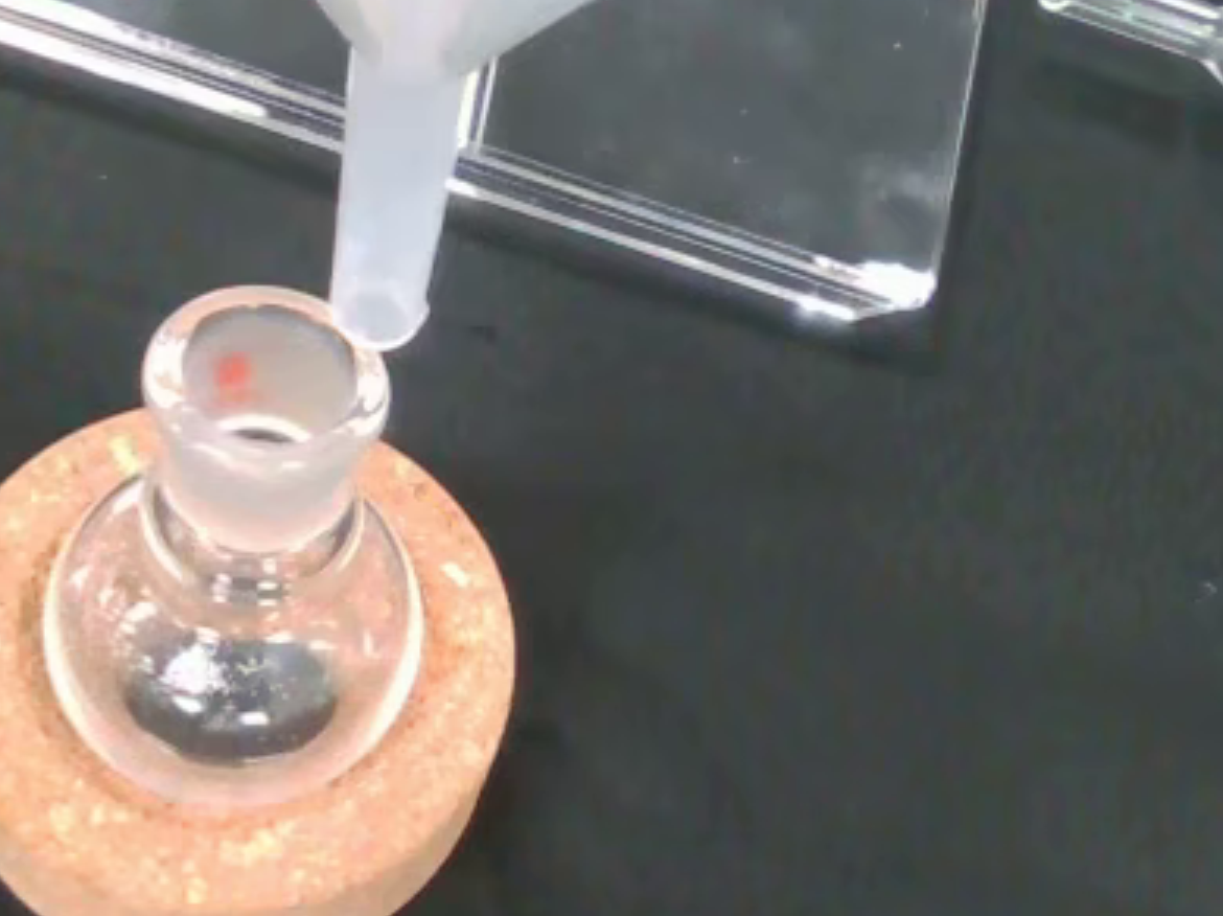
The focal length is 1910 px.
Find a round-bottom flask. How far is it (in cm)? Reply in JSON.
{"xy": [233, 628], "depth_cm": 24.5}
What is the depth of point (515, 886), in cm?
28.8
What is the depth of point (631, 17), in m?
0.369
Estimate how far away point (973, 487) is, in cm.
34.2
